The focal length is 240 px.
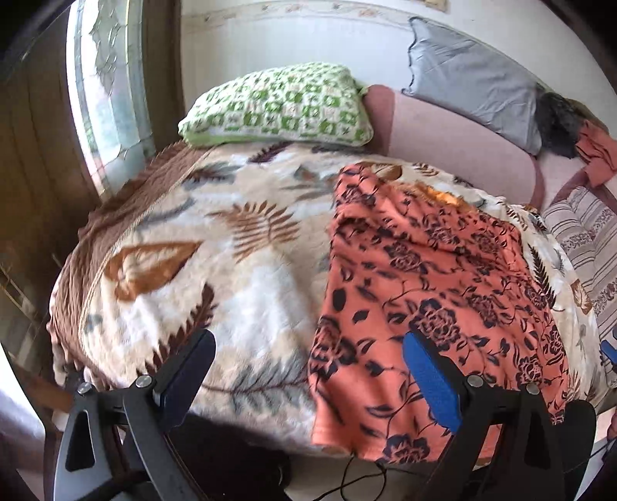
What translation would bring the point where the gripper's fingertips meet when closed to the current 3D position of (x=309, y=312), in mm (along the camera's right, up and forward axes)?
(2, -16, 120)

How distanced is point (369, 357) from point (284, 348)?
8.7 cm

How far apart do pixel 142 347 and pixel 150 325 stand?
0.030 m

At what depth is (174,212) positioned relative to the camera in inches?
14.24

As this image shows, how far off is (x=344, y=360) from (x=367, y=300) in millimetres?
79

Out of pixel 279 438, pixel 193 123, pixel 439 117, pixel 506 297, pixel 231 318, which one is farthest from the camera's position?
pixel 439 117

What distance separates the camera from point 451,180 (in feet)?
1.911

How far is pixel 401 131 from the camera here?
600 mm

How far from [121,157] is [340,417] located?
1.041 m

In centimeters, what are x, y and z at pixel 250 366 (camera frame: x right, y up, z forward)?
(-5.7, -10.2, 21.7)

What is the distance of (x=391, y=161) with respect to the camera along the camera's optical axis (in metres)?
0.607

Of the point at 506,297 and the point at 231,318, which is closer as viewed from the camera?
the point at 231,318

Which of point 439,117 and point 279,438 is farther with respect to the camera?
point 439,117

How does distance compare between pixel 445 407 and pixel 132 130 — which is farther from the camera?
pixel 132 130

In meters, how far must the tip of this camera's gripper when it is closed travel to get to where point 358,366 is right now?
0.116

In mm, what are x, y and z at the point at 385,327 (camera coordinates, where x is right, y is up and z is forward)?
(84, -68, 242)

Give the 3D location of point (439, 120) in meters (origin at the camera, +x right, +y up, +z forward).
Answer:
(0.426, 0.468, 0.571)

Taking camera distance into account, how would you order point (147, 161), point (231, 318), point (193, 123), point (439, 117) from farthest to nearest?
point (147, 161) → point (439, 117) → point (193, 123) → point (231, 318)

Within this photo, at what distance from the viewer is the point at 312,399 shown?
20.2cm

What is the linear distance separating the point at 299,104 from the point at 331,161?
0.173 metres

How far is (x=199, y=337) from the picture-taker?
0.094 meters

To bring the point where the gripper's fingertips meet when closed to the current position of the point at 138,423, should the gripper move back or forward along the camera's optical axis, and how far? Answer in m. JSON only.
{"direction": "back", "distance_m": 0.088}

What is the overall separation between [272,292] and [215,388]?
0.119 metres

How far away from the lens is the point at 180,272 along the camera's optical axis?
27.8 cm

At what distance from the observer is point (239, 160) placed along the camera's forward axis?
0.512 m

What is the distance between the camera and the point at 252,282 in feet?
0.855

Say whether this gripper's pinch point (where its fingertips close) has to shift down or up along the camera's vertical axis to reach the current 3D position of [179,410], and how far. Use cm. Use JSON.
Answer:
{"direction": "down", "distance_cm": 1.7}
